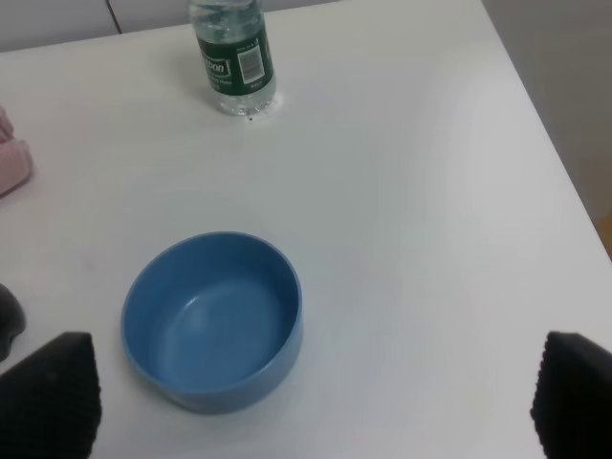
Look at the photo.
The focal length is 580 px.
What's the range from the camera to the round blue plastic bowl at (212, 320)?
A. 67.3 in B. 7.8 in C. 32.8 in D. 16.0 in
D.

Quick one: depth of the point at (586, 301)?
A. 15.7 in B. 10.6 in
A.

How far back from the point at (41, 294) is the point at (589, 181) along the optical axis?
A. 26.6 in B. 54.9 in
A.

